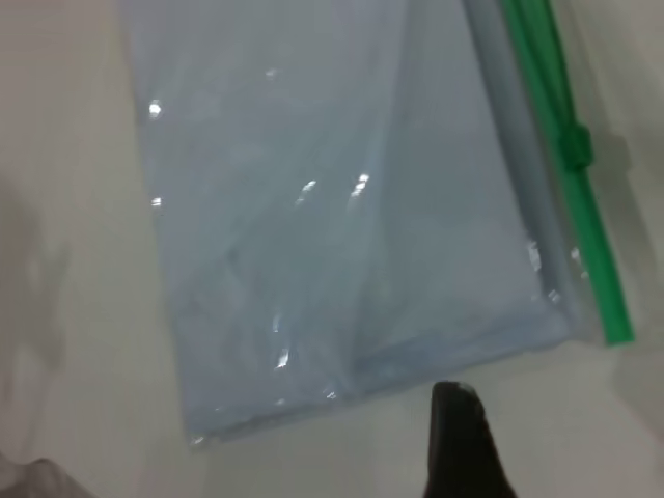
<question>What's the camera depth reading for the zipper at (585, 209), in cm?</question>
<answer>19.5</answer>
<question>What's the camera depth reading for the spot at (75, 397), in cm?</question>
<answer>41.9</answer>
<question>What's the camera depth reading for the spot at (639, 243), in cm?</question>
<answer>19.8</answer>
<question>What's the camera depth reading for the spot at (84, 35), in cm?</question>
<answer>42.3</answer>
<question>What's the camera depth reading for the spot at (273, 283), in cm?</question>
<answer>30.0</answer>
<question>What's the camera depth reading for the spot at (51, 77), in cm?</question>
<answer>45.2</answer>
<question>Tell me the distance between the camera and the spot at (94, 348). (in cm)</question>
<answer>40.6</answer>
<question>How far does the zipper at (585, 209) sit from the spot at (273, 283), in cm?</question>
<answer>15.1</answer>
